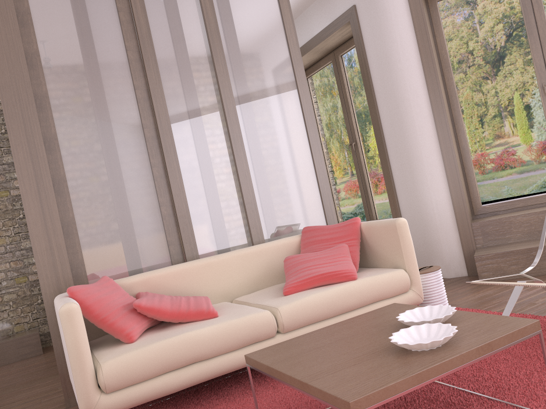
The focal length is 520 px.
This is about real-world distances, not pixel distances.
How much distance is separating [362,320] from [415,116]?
2.95 m

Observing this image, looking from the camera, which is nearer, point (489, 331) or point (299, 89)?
point (489, 331)

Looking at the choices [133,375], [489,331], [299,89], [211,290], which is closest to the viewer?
[489,331]

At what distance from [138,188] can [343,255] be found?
1579 mm

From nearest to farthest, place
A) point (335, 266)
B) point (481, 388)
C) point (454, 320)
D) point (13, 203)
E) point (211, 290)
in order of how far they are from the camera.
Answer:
point (454, 320), point (481, 388), point (335, 266), point (211, 290), point (13, 203)

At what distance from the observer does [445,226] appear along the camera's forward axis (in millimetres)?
4830

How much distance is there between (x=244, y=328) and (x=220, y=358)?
0.20 m

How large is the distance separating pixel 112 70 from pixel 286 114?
1406 mm

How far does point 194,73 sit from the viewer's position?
13.3 ft

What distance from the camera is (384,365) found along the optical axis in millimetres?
1761

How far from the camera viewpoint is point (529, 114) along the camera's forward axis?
188 inches

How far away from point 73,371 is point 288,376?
1213 mm

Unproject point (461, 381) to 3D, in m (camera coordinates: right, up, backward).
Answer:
(0.88, -0.83, -2.39)

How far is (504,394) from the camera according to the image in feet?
7.09

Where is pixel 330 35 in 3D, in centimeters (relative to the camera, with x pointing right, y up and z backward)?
(64, 189, -578)

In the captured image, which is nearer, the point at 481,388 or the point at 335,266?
the point at 481,388

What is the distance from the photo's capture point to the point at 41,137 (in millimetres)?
3494

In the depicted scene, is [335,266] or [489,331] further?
[335,266]

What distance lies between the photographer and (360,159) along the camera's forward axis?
629 centimetres

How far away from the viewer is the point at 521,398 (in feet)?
6.93

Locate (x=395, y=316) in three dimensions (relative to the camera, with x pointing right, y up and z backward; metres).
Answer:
(0.56, -0.52, -2.36)

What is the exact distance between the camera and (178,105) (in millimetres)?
3993

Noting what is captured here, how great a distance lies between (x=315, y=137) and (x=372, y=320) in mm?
2297
